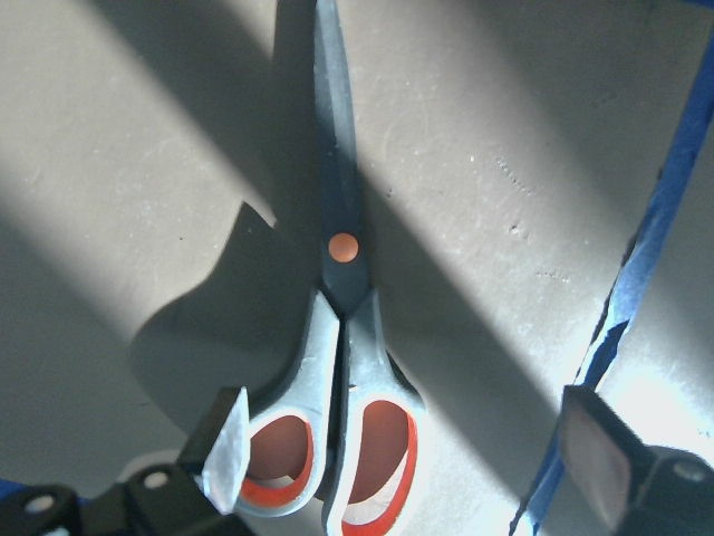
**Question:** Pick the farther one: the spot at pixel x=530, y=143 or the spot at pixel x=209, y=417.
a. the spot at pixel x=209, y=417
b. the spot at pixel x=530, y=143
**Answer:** b

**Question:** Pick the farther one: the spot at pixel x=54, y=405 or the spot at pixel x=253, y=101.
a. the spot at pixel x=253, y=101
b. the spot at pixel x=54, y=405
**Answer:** b

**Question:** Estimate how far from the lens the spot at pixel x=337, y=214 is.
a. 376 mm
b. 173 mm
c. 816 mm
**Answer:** b

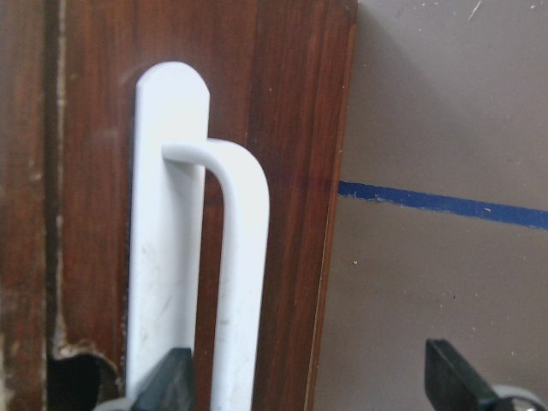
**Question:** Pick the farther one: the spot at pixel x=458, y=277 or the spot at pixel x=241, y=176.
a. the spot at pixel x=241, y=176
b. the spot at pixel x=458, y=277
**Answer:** b

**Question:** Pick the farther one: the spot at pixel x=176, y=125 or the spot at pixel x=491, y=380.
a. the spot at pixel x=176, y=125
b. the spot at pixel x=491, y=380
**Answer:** b

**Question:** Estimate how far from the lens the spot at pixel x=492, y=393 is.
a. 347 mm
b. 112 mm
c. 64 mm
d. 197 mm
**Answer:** b

